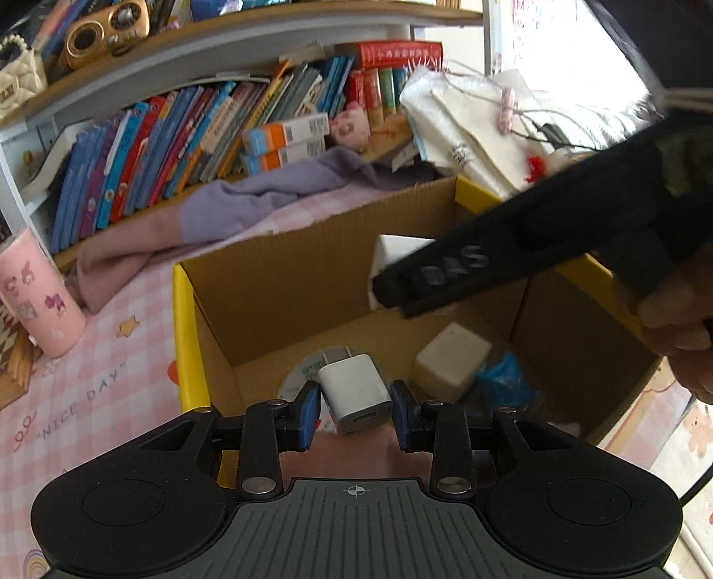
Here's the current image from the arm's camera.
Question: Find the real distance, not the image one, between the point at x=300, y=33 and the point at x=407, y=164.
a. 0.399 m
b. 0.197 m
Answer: a

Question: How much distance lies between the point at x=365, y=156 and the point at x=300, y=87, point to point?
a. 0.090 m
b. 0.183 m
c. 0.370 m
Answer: b

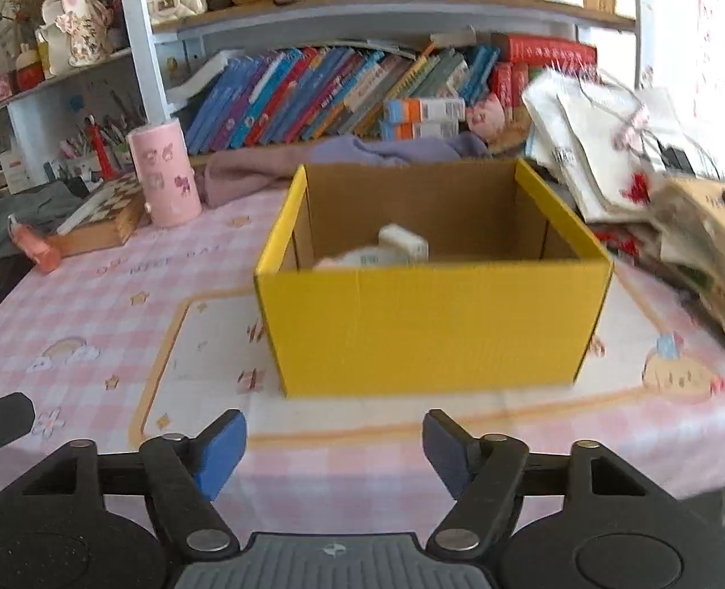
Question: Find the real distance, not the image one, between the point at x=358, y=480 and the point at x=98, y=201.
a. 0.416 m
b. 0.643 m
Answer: b

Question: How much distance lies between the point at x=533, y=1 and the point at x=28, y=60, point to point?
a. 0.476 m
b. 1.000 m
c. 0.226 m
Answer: b

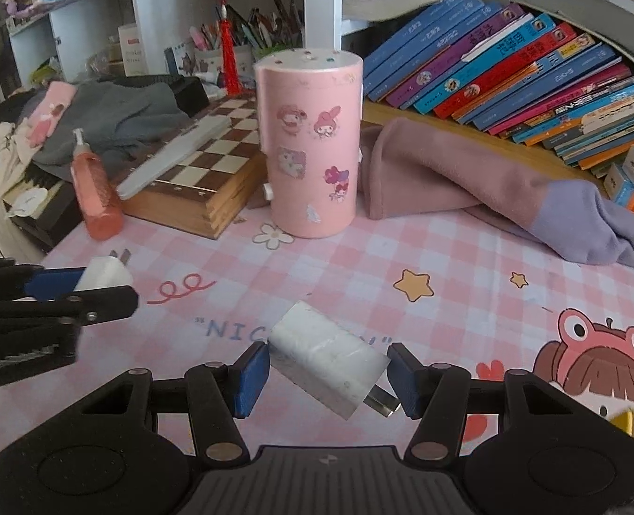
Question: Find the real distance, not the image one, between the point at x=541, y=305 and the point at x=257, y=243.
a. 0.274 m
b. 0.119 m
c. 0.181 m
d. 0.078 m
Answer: a

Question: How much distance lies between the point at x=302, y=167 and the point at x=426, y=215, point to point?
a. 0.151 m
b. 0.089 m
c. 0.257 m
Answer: a

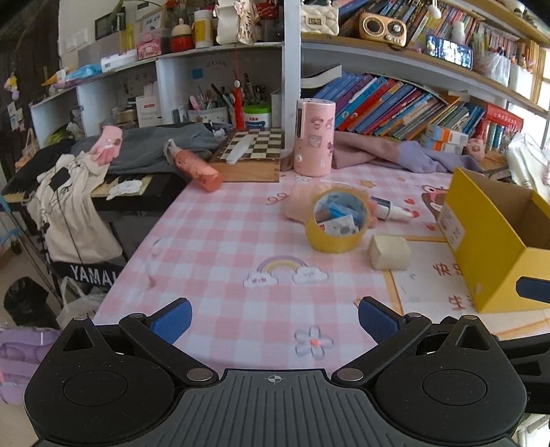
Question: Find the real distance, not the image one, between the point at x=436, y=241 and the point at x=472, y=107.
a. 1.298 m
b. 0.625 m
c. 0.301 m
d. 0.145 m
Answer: b

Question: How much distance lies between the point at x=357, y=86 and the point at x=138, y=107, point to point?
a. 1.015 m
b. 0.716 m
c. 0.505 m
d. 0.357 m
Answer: b

